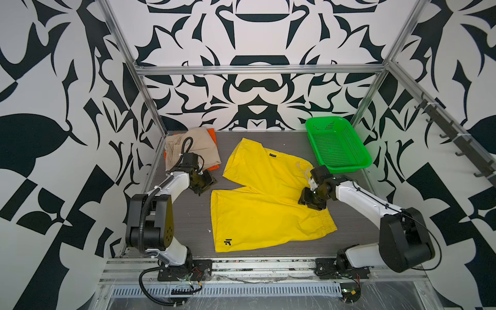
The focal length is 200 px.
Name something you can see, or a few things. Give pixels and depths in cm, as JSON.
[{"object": "orange shorts", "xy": [176, 134], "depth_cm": 115.6}, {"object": "green plastic basket", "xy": [338, 147], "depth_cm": 116.1}, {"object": "aluminium frame crossbar", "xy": [266, 70], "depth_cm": 95.6}, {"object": "white cable duct", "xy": [308, 288], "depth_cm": 71.8}]
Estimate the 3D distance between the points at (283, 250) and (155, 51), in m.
1.04
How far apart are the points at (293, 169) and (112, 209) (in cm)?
81.2
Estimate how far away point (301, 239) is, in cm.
80.8
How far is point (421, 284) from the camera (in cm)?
73.0
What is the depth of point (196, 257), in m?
0.79
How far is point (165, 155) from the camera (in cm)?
105.4
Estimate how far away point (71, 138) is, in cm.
62.4
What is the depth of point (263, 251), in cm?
80.0
